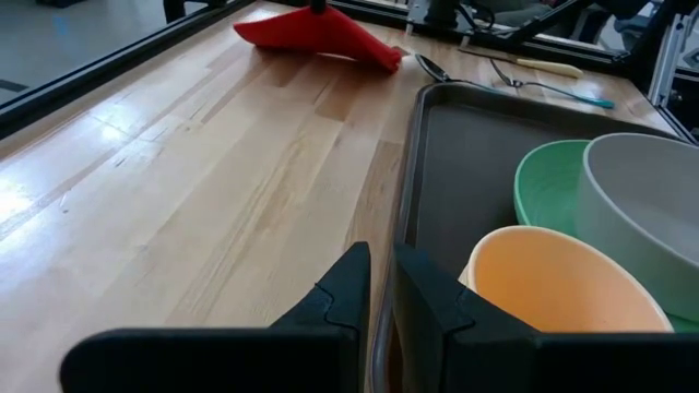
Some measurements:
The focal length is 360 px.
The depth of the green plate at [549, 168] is 34 centimetres.
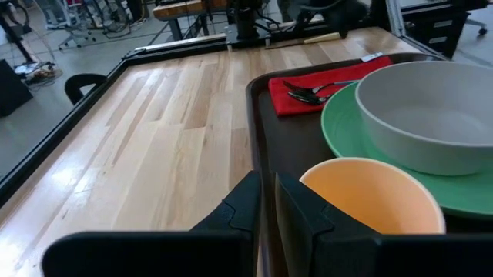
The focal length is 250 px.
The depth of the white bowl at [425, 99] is 33 centimetres.
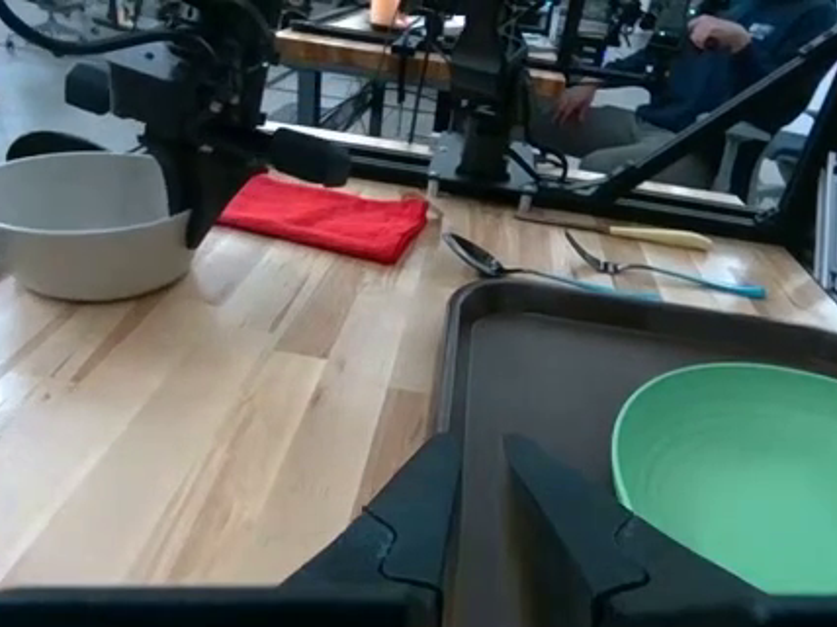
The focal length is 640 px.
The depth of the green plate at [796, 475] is 38 centimetres.
